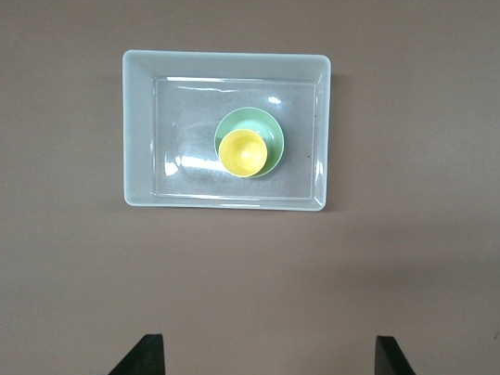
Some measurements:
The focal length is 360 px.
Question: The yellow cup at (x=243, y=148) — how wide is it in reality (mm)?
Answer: 75 mm

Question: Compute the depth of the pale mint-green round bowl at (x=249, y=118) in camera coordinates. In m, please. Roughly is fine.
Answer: 0.65 m

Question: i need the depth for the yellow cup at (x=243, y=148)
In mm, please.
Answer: 585 mm

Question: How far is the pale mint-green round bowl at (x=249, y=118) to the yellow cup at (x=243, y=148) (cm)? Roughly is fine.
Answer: 10 cm

